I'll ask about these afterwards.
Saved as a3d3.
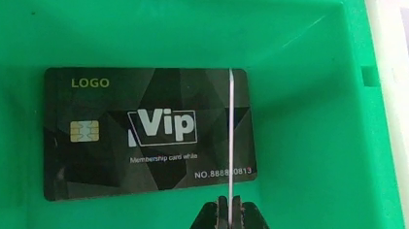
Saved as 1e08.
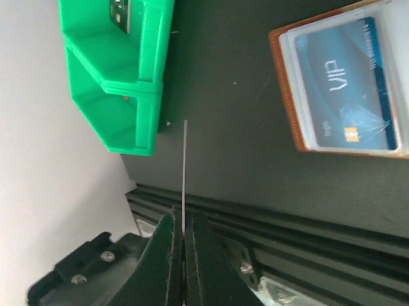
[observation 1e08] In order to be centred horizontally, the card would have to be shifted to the left.
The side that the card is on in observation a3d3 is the left.
